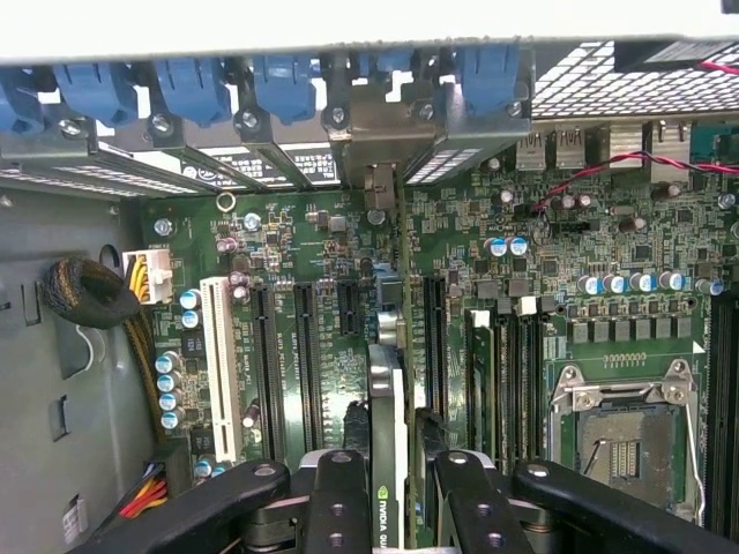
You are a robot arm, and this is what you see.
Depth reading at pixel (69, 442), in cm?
Roughly 16.6 centimeters from the viewpoint.
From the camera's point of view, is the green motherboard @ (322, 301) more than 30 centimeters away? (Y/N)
N
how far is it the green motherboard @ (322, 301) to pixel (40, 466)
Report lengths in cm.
Looks like 12.3 centimeters.
